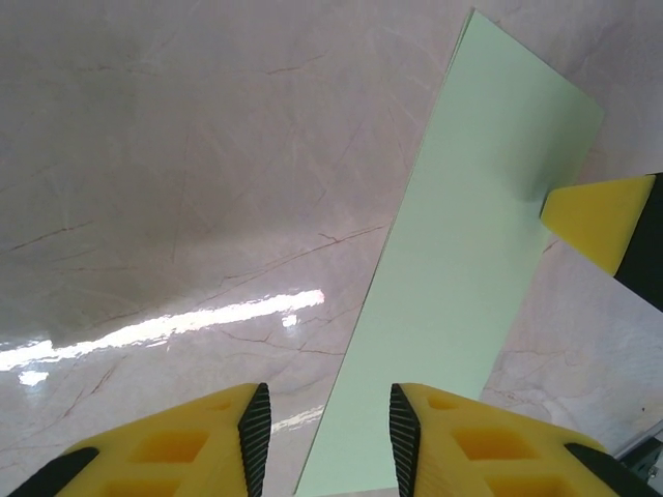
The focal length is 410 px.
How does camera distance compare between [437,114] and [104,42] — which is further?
[437,114]

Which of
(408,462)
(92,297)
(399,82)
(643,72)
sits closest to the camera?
(408,462)

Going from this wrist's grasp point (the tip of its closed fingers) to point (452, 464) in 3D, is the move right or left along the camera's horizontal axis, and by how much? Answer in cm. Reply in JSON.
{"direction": "right", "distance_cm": 1.7}

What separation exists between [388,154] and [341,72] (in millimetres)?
31

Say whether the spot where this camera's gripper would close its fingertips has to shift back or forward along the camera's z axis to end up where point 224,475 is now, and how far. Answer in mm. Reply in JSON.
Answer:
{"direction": "back", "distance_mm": 35}

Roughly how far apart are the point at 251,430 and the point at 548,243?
0.179 metres

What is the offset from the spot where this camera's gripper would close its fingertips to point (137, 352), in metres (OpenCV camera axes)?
(-0.052, -0.007, 0.018)

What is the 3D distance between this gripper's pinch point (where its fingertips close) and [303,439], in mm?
74

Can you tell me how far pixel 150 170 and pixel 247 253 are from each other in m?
0.034

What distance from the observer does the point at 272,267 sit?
123 mm

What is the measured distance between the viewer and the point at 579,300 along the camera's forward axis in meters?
0.237

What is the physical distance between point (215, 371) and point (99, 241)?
53mm

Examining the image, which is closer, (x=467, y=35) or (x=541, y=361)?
(x=467, y=35)

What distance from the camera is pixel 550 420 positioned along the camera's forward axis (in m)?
0.276

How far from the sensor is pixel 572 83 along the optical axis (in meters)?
0.167

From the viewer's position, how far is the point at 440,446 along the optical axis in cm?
6.2

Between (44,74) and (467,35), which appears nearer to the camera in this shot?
(44,74)

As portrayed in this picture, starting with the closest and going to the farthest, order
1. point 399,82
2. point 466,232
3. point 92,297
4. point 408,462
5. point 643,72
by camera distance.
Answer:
point 408,462 < point 92,297 < point 399,82 < point 466,232 < point 643,72

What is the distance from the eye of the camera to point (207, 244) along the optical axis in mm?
111

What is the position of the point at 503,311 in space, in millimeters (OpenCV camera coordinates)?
(87, 30, 198)

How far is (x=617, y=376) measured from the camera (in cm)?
31.5

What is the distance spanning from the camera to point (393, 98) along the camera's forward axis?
12.5 cm

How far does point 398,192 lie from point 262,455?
0.091 m

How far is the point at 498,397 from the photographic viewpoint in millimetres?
226

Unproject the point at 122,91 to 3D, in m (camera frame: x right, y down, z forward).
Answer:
(-0.045, -0.035, 0.089)

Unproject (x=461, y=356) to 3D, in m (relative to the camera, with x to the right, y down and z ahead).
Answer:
(0.065, 0.051, 0.193)

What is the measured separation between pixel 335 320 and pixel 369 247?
28 millimetres
